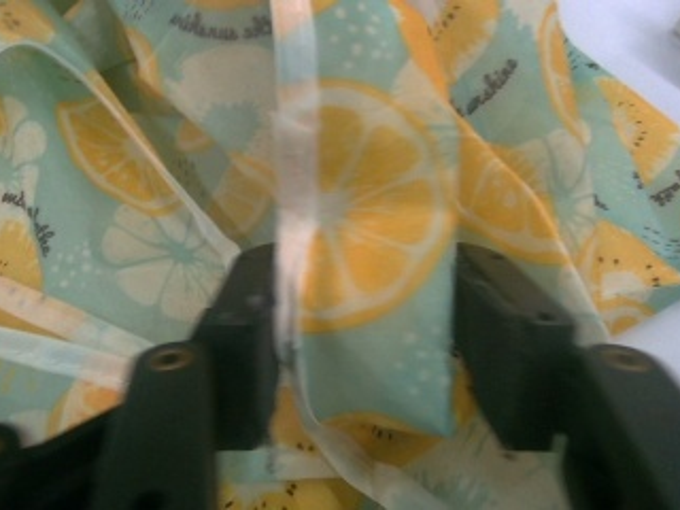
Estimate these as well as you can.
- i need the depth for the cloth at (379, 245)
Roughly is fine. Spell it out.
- eight centimetres
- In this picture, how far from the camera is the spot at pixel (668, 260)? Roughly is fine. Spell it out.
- fifteen centimetres
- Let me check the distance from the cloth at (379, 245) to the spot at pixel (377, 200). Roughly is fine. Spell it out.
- one centimetre
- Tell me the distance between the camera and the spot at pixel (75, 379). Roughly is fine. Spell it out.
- ten centimetres
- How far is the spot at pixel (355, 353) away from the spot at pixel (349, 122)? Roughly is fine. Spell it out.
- four centimetres
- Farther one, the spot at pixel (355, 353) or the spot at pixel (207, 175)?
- the spot at pixel (207, 175)
